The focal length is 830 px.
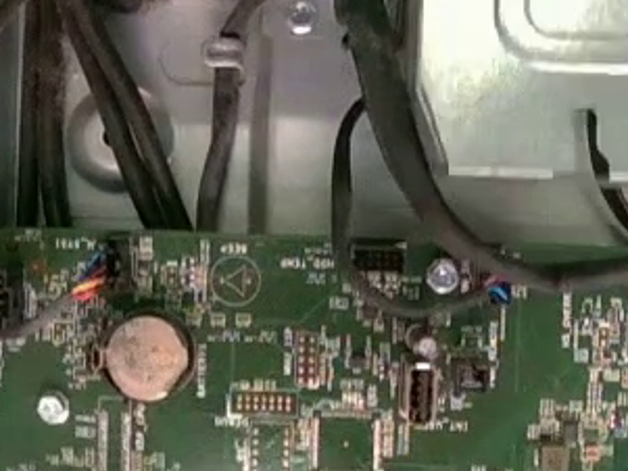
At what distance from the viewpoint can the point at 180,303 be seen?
0.670 ft

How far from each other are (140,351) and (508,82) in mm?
115

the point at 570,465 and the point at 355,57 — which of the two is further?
the point at 570,465

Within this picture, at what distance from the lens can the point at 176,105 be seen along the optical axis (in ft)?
0.727

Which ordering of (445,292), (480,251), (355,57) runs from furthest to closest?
(445,292)
(480,251)
(355,57)

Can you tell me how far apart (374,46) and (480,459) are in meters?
0.116

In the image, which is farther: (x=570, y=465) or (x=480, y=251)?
(x=570, y=465)

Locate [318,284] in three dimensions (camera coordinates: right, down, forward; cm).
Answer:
(0.1, 1.2, 20.4)

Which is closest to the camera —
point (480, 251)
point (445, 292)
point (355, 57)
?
point (355, 57)

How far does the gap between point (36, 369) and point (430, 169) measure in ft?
0.395

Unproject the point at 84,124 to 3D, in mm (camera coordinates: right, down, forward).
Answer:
(-60, -29, 219)

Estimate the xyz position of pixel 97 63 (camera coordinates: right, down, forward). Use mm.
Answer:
(-55, -43, 211)

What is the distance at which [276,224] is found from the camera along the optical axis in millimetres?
218

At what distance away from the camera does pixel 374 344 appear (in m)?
0.204

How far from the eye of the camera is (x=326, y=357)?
0.204 m

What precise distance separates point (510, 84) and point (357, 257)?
8.6cm

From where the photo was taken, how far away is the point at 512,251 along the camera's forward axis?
0.667 ft

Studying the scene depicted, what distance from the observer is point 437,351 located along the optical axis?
194 mm

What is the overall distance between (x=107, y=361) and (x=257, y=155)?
65 mm

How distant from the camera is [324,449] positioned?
203 millimetres

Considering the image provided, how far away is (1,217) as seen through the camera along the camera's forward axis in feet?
0.684

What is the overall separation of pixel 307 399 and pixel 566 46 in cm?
11.3

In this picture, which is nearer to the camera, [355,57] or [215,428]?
[355,57]
